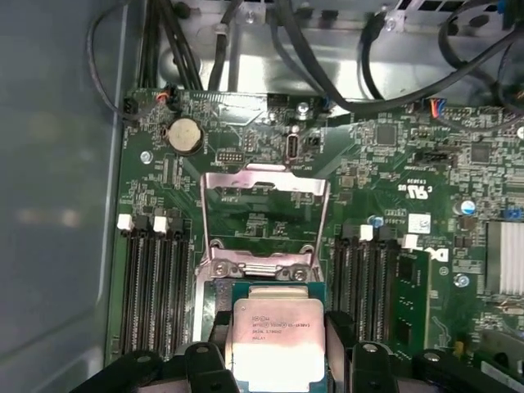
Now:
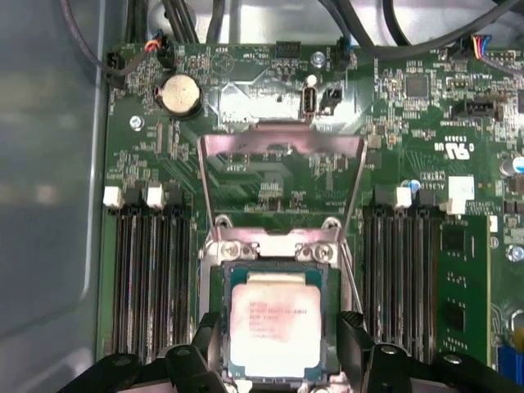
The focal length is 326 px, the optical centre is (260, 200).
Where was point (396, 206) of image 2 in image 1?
[360, 240]
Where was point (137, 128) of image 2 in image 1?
[147, 161]
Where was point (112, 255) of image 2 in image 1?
[122, 268]
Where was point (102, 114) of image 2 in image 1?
[117, 148]
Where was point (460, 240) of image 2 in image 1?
[409, 271]
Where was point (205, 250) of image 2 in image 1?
[200, 267]
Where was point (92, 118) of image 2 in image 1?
[109, 153]
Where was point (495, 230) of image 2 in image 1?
[446, 260]
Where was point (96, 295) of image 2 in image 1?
[107, 302]
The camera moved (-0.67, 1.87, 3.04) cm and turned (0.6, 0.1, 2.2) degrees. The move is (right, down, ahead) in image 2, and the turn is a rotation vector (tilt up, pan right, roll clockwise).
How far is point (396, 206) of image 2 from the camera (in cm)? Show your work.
In image 1: (360, 240)
Lens distortion: small
Corrected for the turn = (360, 240) rotated by (-0.6, -0.1, -2.2) degrees = (361, 240)
Disparity in x = 361 − 396 = -35 px
Pixels from centre = 361 − 260 = 101 px
Depth = (focal length × move right − pixels from centre × move ahead) ÷ disparity = (326 × (-0.67) − 101 × 3.04) ÷ (-35) = (-218.42 − 307.04) ÷ (-35) = -525.46 ÷ (-35) = 15.0 cm
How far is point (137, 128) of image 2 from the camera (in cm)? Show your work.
In image 1: (147, 161)
Lens distortion: small
Corrected for the turn = (147, 161) rotated by (-0.6, -0.1, -2.2) degrees = (145, 169)
Disparity in y = 169 − 128 = 41 px
Pixels from centre = 169 − 200 = -31 px
Depth = (focal length × move down − pixels from centre × move ahead) ÷ disparity = (326 × 1.87 − (-31) × 3.04) ÷ 41 = (609.62 − (-94.24)) ÷ 41 = 703.86 ÷ 41 = 17.2 cm
